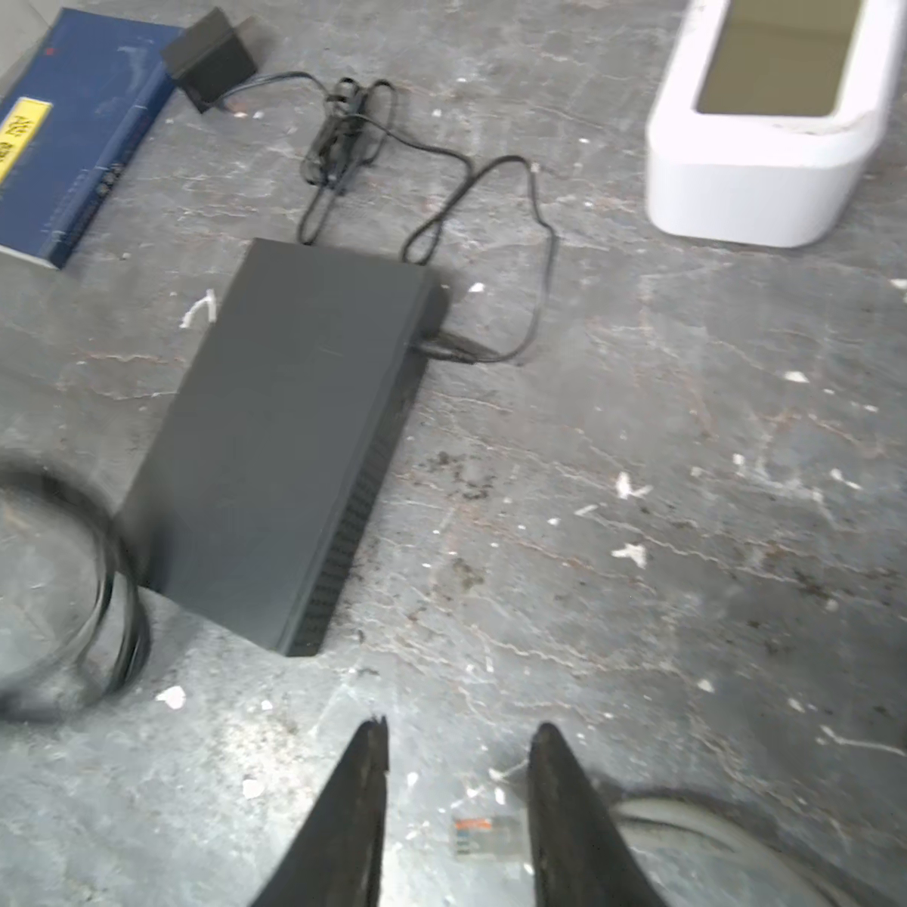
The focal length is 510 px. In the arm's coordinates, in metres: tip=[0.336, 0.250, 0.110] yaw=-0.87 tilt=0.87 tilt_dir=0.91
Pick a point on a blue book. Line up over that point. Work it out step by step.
Blue book: pixel (22, 196)
Where the gripper would land: (515, 709)
Error right in the picture ≈ -0.316 m
Error up in the picture ≈ 0.289 m
Picture right, in the arm's axes = (cos(yaw), sin(yaw)) = (cos(-0.87), sin(-0.87)) = (0.645, -0.764)
Picture up, in the arm's axes = (-sin(yaw), cos(yaw)) = (0.764, 0.645)
Move = error right × picture right + error up × picture up = -0.316 × (0.645, -0.764) + 0.289 × (0.764, 0.645) = (0.017, 0.428) m
Goal = tip + move = (0.336, 0.250) + (0.017, 0.428) = (0.353, 0.678) m
Length of the move = √(0.017² + 0.428²) = 0.428 m
Lined up already (within 0.02 m)? 0.428 ≥ 0.02, so no
